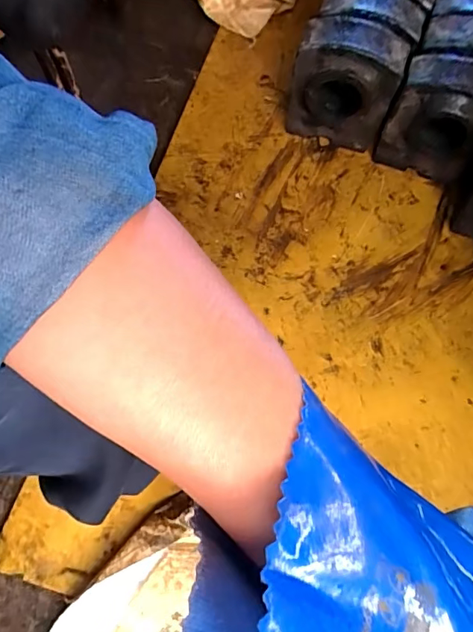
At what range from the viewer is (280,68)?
87.0 centimetres

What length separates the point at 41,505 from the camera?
62.8 centimetres

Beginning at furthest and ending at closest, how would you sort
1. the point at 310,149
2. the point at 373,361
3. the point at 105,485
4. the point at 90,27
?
the point at 90,27 → the point at 310,149 → the point at 373,361 → the point at 105,485

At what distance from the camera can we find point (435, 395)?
67.6 cm

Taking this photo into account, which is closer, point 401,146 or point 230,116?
point 401,146

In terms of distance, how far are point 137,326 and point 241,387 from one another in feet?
0.14

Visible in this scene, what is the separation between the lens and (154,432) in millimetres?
155

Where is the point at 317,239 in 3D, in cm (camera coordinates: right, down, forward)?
(13.4, -12.7, 75.2)

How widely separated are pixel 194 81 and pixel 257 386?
0.84 m

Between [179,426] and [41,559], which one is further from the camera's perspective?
[41,559]

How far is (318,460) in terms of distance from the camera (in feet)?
0.51

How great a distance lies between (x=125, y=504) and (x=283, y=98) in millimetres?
720

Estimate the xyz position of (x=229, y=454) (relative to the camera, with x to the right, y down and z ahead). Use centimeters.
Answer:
(-0.2, 4.7, 15.4)

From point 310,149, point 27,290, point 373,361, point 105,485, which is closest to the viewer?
point 27,290

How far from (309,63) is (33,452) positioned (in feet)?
2.08

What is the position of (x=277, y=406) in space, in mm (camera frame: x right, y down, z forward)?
(14, 32, 161)

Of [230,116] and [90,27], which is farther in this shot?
[90,27]

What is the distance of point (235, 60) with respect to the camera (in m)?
0.87

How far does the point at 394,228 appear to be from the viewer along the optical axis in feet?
2.46

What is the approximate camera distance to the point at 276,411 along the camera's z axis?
0.524 feet

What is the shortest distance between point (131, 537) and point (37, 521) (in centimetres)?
13.6

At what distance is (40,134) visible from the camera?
0.474ft

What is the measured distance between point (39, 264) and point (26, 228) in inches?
0.45
